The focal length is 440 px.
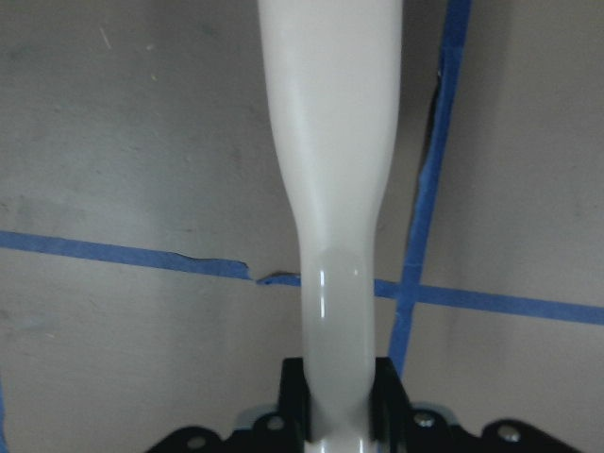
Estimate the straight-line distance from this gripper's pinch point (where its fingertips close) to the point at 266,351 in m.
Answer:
0.09

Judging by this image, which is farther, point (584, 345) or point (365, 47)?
point (584, 345)

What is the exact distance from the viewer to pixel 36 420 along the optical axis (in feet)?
0.90

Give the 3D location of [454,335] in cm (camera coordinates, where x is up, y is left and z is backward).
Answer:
(-5.7, -8.0, -23.1)

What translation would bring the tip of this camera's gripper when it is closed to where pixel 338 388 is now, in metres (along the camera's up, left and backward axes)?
(0.009, 0.002, 0.028)

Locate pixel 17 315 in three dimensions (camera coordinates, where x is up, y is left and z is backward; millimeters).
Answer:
(-50, 164, -251)

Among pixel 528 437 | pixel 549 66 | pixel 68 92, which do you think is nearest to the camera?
pixel 528 437

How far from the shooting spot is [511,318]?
226mm

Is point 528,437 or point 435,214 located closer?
point 528,437

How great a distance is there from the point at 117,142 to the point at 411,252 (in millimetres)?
155

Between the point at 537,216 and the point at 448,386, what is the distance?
103 millimetres

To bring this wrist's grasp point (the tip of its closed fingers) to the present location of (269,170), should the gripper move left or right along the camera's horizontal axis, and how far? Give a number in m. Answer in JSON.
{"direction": "left", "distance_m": 0.029}

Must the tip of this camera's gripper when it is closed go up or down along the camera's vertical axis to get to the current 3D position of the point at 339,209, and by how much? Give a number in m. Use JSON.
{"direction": "up", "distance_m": 0.063}

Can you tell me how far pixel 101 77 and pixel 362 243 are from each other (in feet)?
0.51

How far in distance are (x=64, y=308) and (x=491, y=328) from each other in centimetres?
23.3

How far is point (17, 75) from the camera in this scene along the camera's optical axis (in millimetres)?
209

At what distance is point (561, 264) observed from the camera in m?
0.21

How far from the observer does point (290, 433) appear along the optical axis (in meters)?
0.11

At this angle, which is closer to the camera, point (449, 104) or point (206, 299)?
point (449, 104)

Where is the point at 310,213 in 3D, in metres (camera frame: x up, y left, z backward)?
(0.004, -0.002, -0.128)

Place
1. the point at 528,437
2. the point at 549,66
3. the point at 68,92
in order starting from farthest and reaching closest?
the point at 68,92 → the point at 549,66 → the point at 528,437

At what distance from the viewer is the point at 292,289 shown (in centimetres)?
23.1

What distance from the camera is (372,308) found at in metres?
0.14

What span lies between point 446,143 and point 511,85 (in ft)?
0.12

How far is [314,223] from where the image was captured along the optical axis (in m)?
0.13

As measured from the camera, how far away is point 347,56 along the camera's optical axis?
11.9cm

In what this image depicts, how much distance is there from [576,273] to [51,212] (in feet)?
0.88
